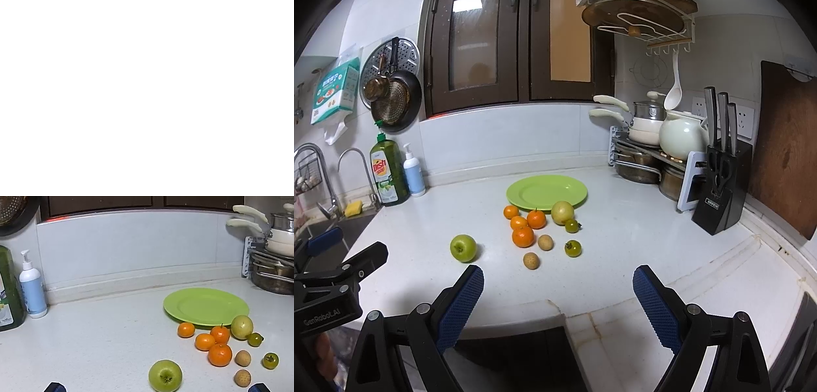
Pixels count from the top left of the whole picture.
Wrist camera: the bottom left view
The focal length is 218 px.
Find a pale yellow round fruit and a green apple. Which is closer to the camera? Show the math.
Pale yellow round fruit: pixel (242, 326), depth ≈ 41.8 cm
Green apple: pixel (165, 376), depth ≈ 30.3 cm
Compare the depths: 30.3 < 41.8
Closer: green apple
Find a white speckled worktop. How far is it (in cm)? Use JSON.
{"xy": [89, 366], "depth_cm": 37.2}
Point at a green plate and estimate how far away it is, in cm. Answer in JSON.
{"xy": [206, 306], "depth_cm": 57.1}
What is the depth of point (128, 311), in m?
0.56
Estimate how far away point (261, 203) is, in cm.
69.8
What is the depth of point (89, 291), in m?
0.64
